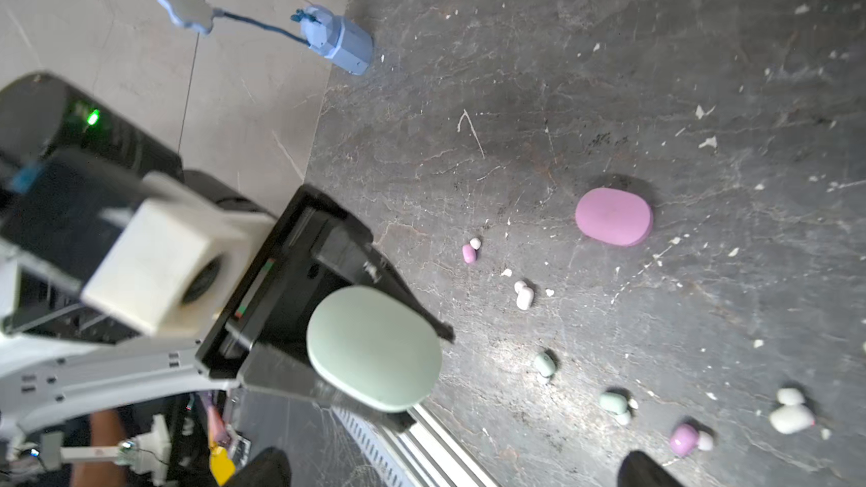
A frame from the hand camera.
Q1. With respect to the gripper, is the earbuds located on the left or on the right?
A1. right

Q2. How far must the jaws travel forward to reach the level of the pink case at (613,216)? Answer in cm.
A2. 21

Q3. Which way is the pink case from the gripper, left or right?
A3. right

